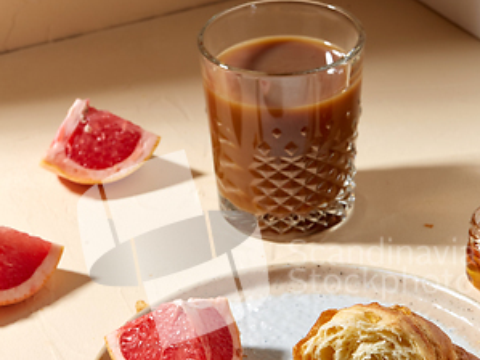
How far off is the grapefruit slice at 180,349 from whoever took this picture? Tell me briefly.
Around 60.2 centimetres.

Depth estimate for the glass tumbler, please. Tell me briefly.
The depth is 67.0 centimetres.

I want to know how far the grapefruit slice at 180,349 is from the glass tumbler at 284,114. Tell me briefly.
Approximately 14.6 centimetres.

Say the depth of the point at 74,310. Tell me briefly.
I'd say 67.2 centimetres.

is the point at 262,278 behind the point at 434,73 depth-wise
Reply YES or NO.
NO

